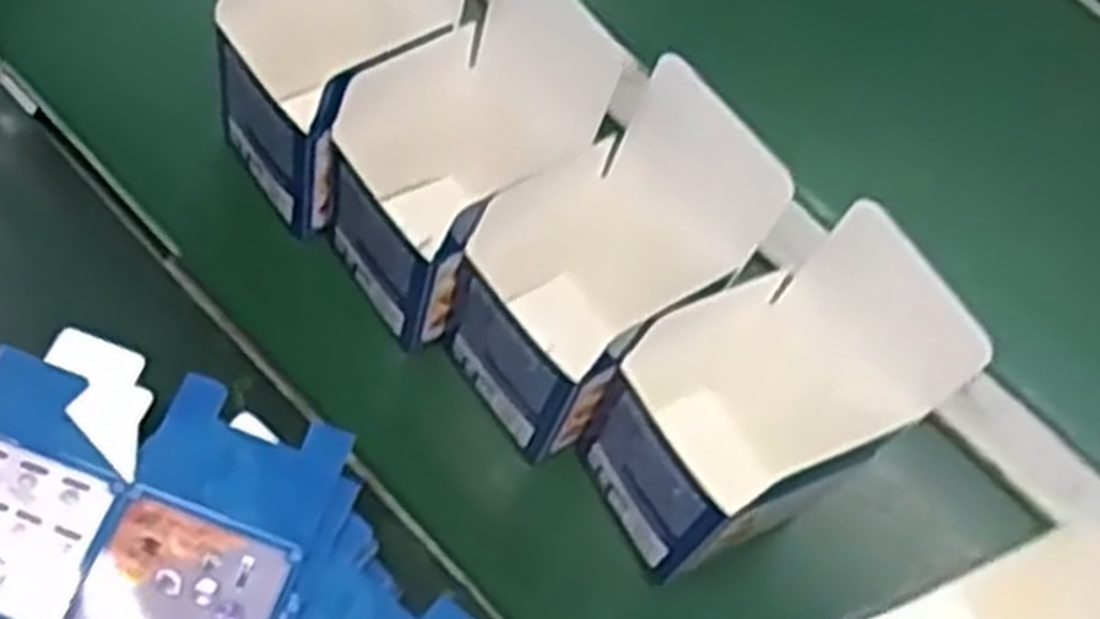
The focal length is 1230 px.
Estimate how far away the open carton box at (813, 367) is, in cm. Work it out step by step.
Endpoints: (608, 506), (931, 263)
Real size ~ 17.9 cm
Size in the image = sqrt((931 - 608)**2 + (506 - 263)**2) = 404 px
Distance from the camera = focal length * real size / size in the image = 1230 * 17.9 / 404 = 54.5 cm
